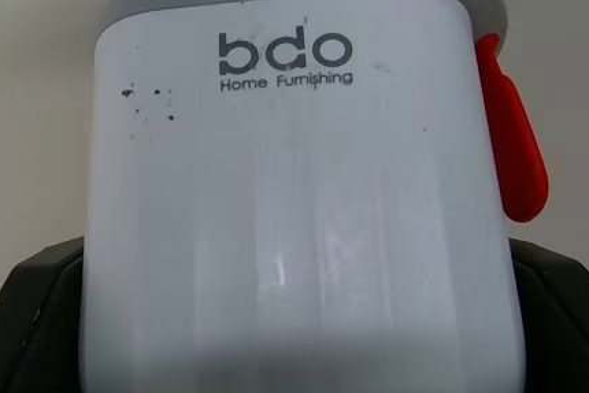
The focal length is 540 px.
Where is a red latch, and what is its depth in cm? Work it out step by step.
Location: (510, 151)
Opposite edges: (497, 36), (530, 219)
Size in the image = √((530 - 497)² + (219 - 36)²) = 186 px
Physical size ≈ 3.2 cm
Depth = focal length · physical size / size in the image = 540 · 3.2 / 186 = 9.3 cm
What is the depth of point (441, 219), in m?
0.07
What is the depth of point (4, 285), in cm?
7.4
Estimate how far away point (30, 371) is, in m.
0.06
